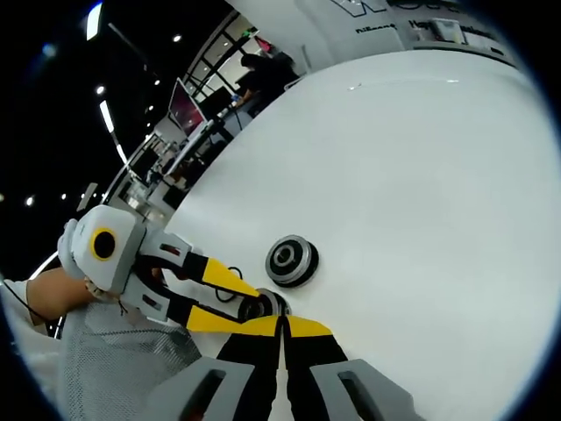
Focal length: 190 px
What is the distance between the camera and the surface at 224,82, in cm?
It's 280.3 cm away.
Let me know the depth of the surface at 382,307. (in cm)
Estimated at 9.9 cm.
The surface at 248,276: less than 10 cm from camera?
No
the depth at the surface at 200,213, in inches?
Around 14.6 in.
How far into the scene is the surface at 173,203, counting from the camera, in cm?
Depth: 321.8 cm.
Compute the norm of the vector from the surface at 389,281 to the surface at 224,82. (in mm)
It comes to 4168 mm.
